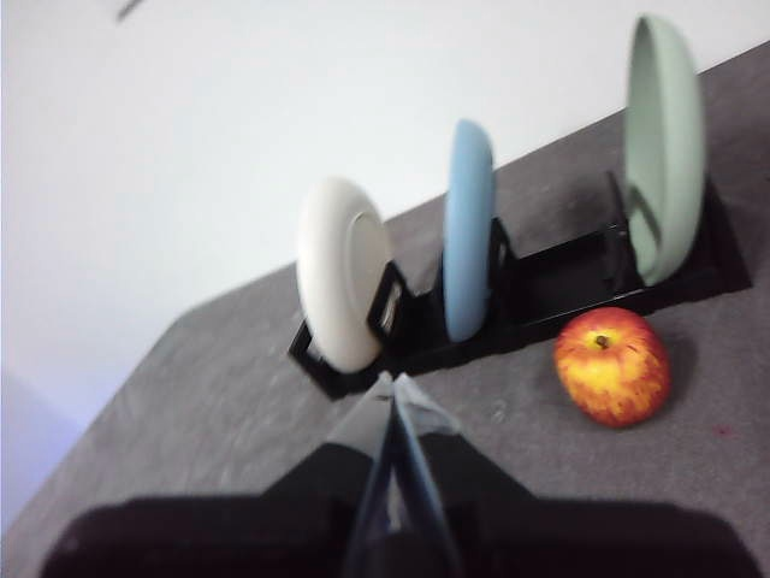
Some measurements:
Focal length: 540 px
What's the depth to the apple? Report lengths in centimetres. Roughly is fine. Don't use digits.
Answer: thirty-three centimetres
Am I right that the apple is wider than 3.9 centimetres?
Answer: yes
